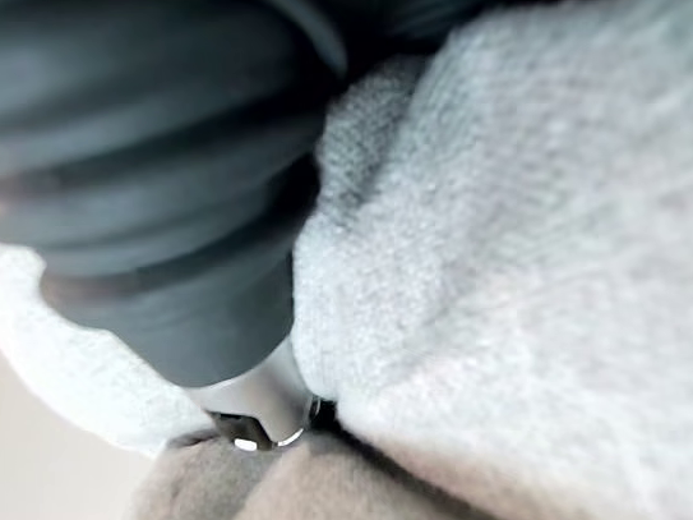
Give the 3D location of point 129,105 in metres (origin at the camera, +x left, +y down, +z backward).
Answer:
(0.019, -0.014, -0.034)

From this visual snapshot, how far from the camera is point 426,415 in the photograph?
0.051 meters

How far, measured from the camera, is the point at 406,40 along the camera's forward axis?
4.8 centimetres

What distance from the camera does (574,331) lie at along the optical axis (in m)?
0.035

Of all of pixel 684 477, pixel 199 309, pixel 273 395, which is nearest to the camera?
pixel 684 477

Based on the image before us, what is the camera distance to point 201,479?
79 millimetres

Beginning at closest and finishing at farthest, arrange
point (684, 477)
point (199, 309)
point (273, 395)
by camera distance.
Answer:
1. point (684, 477)
2. point (199, 309)
3. point (273, 395)

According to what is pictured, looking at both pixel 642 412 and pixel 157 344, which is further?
pixel 157 344

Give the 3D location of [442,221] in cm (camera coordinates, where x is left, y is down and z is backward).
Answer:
(-1.1, -0.5, -4.6)

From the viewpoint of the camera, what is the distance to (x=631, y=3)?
29 millimetres

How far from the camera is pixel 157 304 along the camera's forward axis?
0.047 meters

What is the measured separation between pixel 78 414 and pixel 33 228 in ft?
0.243

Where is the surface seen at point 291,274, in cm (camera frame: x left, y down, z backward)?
(0.9, 0.2, -6.2)

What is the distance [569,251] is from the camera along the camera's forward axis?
34 mm

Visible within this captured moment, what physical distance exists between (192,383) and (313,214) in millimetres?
33

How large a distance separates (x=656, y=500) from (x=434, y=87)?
0.045 m

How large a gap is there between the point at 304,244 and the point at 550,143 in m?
0.036

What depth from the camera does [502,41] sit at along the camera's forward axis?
3.8cm

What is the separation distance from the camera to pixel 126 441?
9.5 cm

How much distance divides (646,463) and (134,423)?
0.097 metres

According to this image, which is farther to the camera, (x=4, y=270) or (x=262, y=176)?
(x=4, y=270)

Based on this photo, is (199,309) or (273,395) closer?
(199,309)
